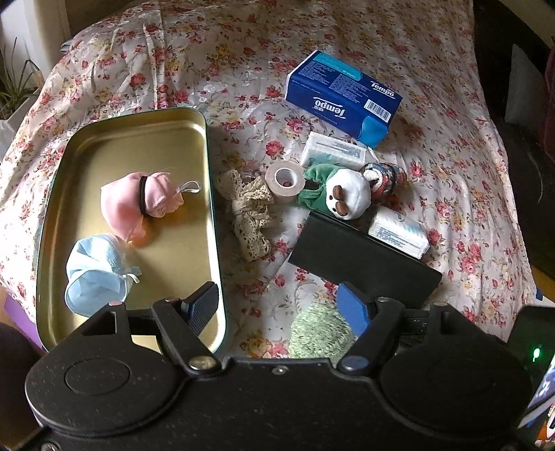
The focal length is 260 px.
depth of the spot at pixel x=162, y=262 24.4 cm
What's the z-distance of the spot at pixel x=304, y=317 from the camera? 21.8 cm
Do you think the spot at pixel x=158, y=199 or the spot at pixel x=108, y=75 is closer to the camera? the spot at pixel x=158, y=199
